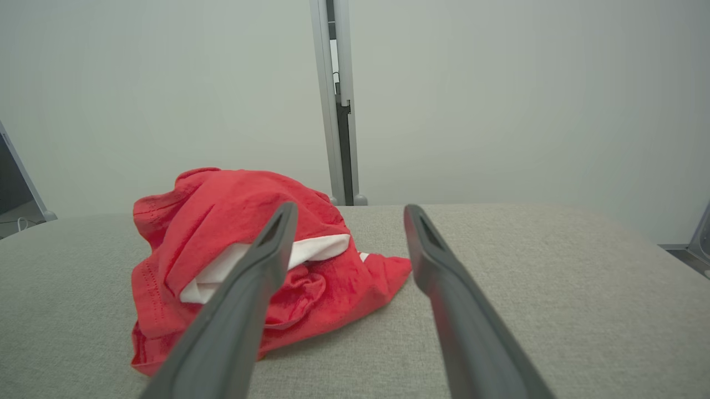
(1) Depth reading at pixel <63, 275>?
Solution: 318mm
(2) Which one is more distant from the lens: pixel <344, 18> or pixel <370, 165>?
Solution: Pixel <370, 165>
(3) In the actual world, pixel <91, 21> is how far from pixel <488, 62>?
Solution: 927mm
(4) Estimate how far from the lens pixel <488, 62> is.
Solution: 591mm
